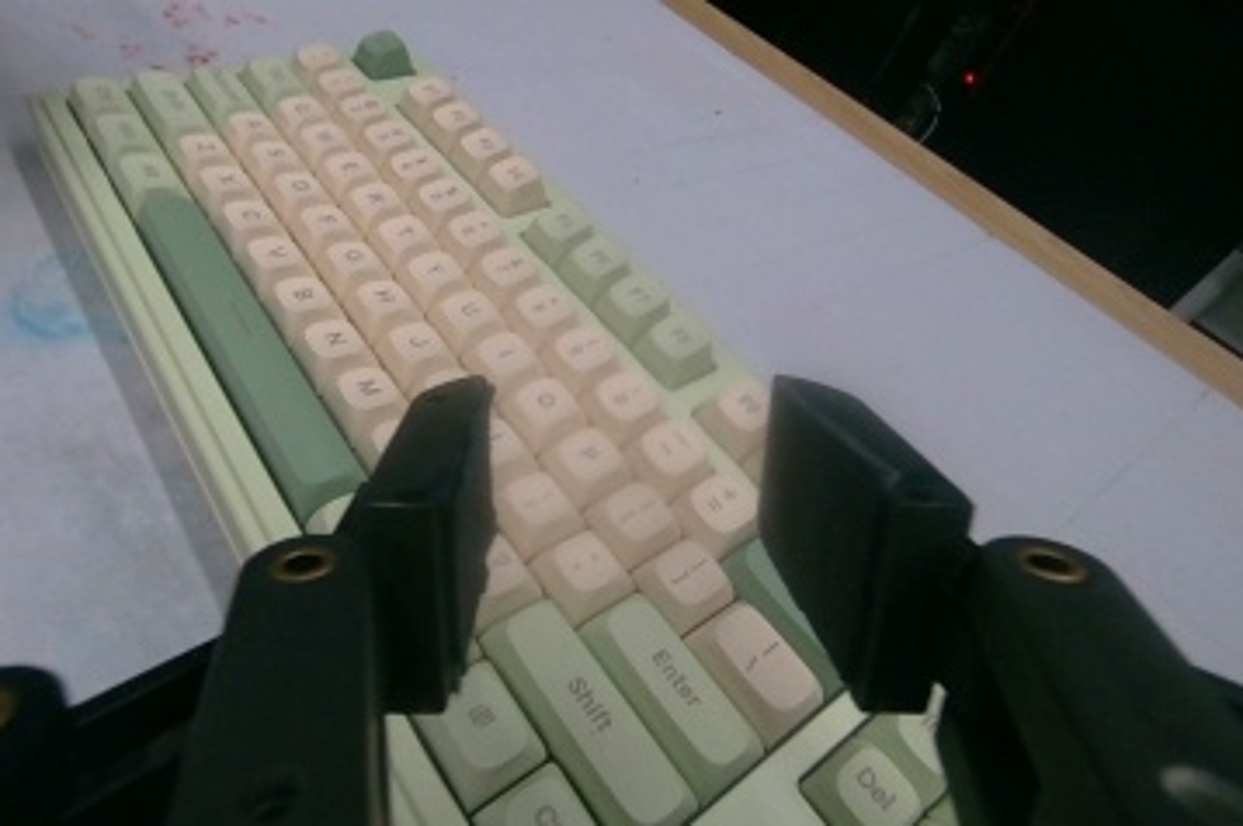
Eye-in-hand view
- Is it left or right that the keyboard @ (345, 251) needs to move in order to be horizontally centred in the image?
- Right
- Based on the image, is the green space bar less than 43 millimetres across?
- Yes
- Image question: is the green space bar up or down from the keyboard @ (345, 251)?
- Down
